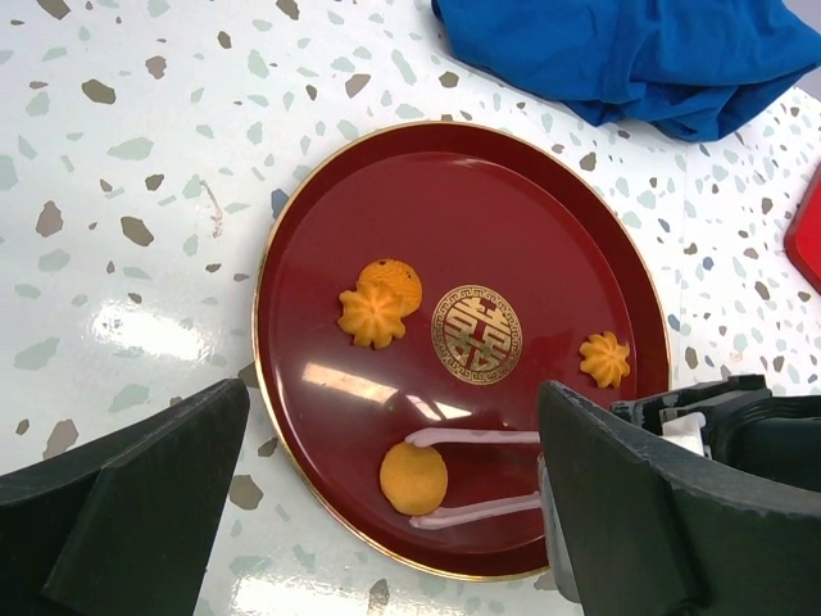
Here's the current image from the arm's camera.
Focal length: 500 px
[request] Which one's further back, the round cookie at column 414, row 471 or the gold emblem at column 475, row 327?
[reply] gold emblem
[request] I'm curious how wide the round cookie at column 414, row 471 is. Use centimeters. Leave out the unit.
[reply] 4.1
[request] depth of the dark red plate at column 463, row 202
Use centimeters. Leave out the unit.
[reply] 37.1
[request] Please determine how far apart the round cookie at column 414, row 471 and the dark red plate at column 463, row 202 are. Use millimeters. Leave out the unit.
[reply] 195
